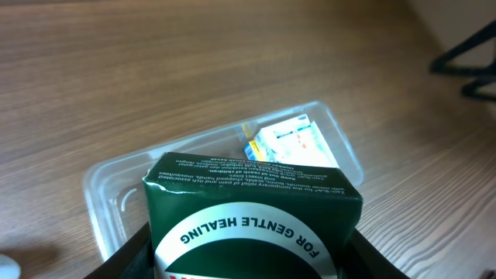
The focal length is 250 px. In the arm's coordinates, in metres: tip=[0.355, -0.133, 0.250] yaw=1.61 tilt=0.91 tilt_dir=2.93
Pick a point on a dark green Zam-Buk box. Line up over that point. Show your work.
Dark green Zam-Buk box: pixel (253, 219)
Spot straight below the gripper: (246, 229)
Offset right in the image ≈ -0.008 m, after correcting for the viewing angle (in raw pixels, the point is right of the landing spot)
Offset up in the image ≈ 0.000 m
Image right, in the arm's axes = (cos(yaw), sin(yaw)) = (cos(1.61), sin(1.61)) = (-0.039, 0.999)
Image up, in the arm's axes = (-sin(yaw), cos(yaw)) = (-0.999, -0.039)
Move = offset right * image right + offset up * image up = -0.008 * (-0.039, 0.999) + 0.000 * (-0.999, -0.039) = (0.000, -0.008) m
Goal = tip + move = (0.355, -0.133) + (0.000, -0.008) = (0.355, -0.141) m
Distance to move = sqrt(0.000^2 + (-0.008)^2) = 0.008 m
Lined up already (within 0.02 m)? 0.008 < 0.02, so yes
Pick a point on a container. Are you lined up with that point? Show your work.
Container: pixel (118, 202)
Spot straight below the gripper: (246, 229)
Offset right in the image ≈ -0.089 m
Offset up in the image ≈ 0.048 m
Image right, in the arm's axes = (cos(yaw), sin(yaw)) = (cos(1.61), sin(1.61)) = (-0.039, 0.999)
Image up, in the arm's axes = (-sin(yaw), cos(yaw)) = (-0.999, -0.039)
Move = offset right * image right + offset up * image up = -0.089 * (-0.039, 0.999) + 0.048 * (-0.999, -0.039) = (-0.044, -0.091) m
Goal = tip + move = (0.355, -0.133) + (-0.044, -0.091) = (0.311, -0.224) m
Distance to move = sqrt((-0.044)^2 + (-0.091)^2) = 0.101 m
Lined up (within 0.02 m)? 0.101 >= 0.02, so no
